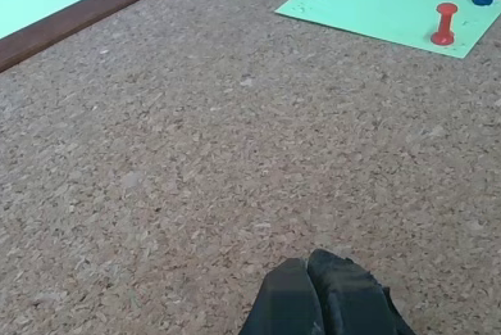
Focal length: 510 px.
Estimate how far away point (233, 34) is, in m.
0.18
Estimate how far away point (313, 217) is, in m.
0.12
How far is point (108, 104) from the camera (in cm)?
15.8
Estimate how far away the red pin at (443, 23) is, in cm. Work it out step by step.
Real span ~ 1.3 cm
Edge pixels: (442, 45), (445, 3)
Span in pixels = sqrt((445 - 442)**2 + (45 - 3)**2) = 42 px
Depth = focal length * real span / span in pixels = 510 * 1.3 / 42 = 15.8 cm
